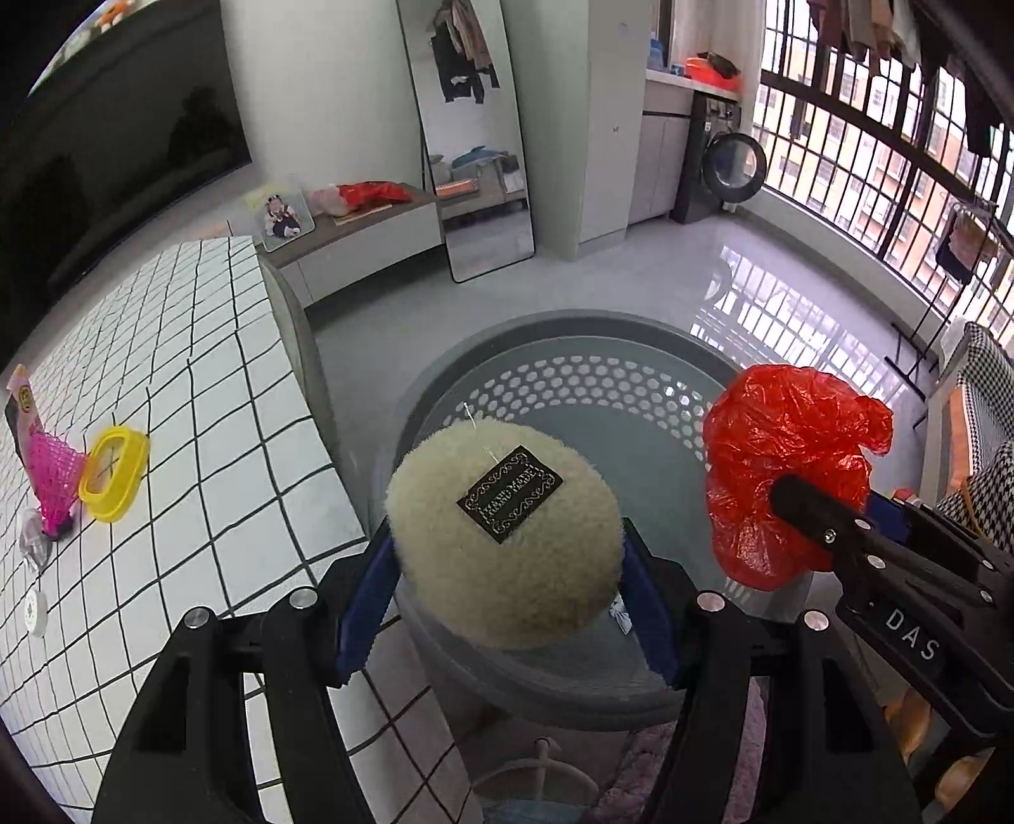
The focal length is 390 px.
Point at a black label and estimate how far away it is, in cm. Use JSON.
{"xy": [511, 493], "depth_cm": 10.0}
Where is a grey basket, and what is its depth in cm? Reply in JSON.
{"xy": [571, 355], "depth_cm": 29.3}
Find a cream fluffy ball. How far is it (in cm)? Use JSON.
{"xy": [504, 539], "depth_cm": 9.4}
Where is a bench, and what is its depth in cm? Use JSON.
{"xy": [191, 381], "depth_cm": 21.1}
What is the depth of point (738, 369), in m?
0.24
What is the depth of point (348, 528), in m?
0.16
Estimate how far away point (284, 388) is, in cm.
20.0
